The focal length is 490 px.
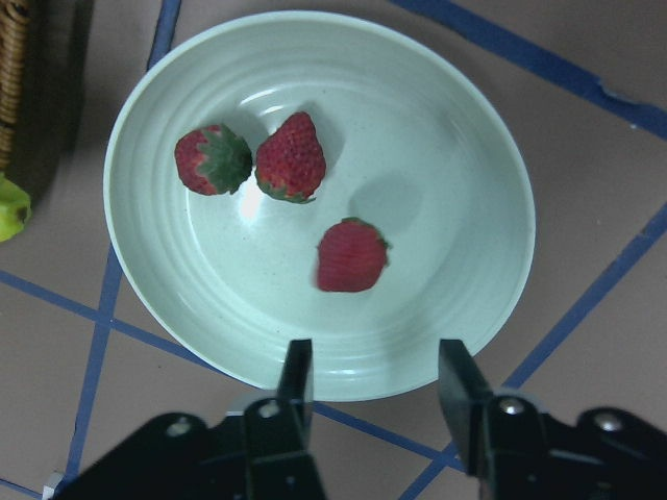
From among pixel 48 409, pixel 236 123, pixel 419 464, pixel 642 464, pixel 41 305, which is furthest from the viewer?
pixel 48 409

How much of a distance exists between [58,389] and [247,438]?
1.020 feet

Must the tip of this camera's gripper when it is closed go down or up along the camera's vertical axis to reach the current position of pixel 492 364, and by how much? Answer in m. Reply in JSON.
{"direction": "down", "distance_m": 0.028}

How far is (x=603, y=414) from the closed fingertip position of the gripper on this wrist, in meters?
0.07

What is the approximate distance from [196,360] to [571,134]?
249 millimetres

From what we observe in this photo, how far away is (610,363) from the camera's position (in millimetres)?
268

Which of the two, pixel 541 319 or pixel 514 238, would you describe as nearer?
pixel 514 238

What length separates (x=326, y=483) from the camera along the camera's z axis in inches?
14.12

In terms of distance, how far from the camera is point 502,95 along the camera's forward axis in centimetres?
20.6

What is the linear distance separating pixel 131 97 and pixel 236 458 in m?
0.16

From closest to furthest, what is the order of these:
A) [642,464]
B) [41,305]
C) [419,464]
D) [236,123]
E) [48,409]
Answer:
1. [642,464]
2. [236,123]
3. [41,305]
4. [419,464]
5. [48,409]

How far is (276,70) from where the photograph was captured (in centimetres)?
20.3

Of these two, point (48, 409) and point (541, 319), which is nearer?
point (541, 319)

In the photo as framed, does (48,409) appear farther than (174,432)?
Yes

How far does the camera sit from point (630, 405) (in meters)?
0.28

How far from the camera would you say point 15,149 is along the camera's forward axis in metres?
0.25

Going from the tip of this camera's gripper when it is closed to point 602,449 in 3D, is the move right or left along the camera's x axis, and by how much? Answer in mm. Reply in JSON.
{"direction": "right", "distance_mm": 40}

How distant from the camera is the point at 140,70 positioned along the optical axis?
0.22 meters

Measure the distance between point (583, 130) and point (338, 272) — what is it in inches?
4.87

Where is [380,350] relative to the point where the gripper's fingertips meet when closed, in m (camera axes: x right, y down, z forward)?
(0.010, 0.018, 0.109)

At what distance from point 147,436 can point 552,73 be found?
0.639 feet

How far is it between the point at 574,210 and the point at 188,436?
0.647 feet

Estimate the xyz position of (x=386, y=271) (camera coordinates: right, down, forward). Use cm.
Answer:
(2.3, 1.2, 25.1)

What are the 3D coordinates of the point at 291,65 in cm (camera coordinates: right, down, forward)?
(-2.1, -7.5, 20.0)

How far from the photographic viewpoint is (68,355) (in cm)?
32.7

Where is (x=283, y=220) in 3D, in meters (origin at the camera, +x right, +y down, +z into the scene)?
(-0.029, -0.014, 0.245)

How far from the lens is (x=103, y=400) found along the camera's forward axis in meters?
0.35
